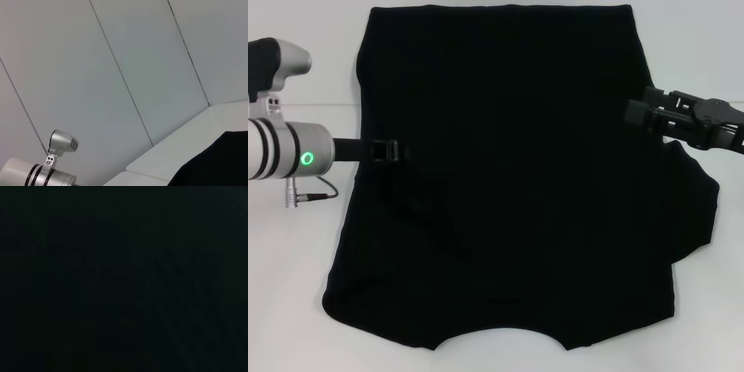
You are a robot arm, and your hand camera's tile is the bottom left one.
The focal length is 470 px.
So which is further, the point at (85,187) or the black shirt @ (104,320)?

Probably the point at (85,187).

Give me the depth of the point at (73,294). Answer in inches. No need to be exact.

Close to 14 inches.

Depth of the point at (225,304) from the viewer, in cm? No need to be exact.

It's about 43 centimeters away.

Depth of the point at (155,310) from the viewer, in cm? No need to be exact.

I'd estimate 38 centimeters.

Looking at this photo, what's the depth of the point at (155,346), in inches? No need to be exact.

Somewhere near 14 inches.

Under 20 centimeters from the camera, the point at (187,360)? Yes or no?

No

